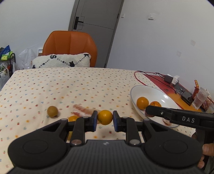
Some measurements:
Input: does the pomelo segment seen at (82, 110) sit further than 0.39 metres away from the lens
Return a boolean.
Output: False
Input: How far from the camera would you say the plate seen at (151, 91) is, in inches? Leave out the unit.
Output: 14.6
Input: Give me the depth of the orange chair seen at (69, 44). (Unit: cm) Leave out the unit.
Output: 77.9
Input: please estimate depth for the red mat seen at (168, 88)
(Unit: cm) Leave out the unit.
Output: 54.3
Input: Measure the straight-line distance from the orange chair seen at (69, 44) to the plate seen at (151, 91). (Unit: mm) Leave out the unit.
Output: 765
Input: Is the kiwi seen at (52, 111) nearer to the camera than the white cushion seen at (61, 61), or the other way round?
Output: kiwi
